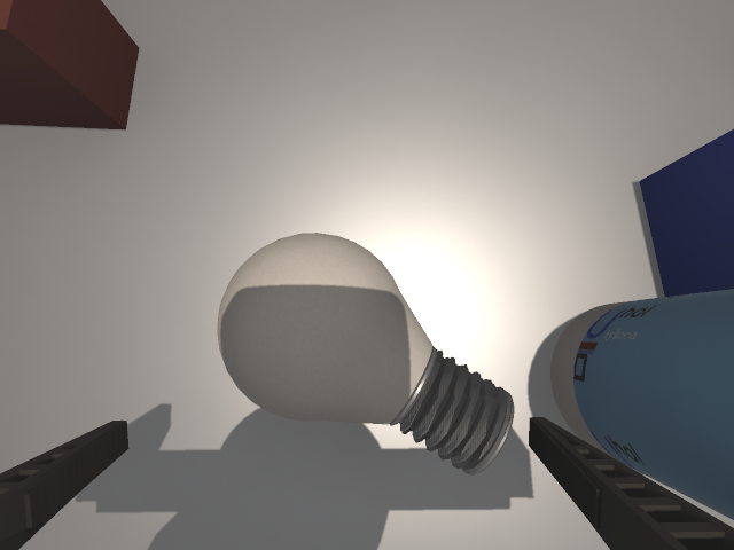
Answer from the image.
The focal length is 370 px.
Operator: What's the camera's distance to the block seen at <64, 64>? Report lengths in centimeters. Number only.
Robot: 11.5
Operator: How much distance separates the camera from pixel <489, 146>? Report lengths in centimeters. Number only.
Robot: 14.4
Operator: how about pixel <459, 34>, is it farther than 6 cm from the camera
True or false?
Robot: true
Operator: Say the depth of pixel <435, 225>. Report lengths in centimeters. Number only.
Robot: 13.9
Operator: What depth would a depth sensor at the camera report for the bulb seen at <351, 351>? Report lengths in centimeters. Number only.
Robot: 8.4
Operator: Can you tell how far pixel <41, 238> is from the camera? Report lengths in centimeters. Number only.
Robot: 13.8
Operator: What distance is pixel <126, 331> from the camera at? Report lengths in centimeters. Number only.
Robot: 13.3
